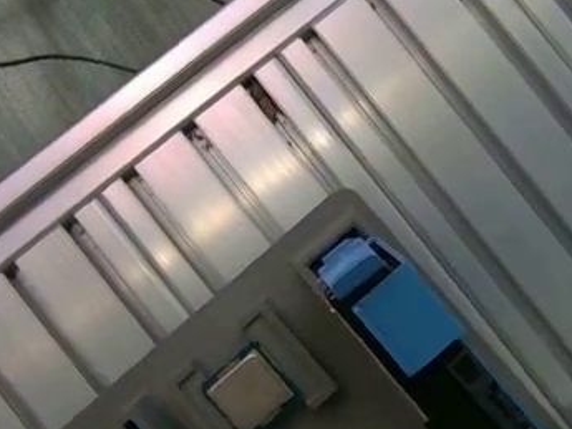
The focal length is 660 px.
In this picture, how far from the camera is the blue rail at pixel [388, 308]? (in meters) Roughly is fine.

roughly 0.18 m

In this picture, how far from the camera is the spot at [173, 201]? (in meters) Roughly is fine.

roughly 0.35 m

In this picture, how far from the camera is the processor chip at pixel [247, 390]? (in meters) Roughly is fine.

roughly 0.32 m

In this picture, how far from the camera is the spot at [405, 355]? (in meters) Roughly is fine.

roughly 0.18 m

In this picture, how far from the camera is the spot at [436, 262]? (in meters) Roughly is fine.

roughly 0.34 m

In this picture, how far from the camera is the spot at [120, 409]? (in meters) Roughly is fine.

roughly 0.34 m

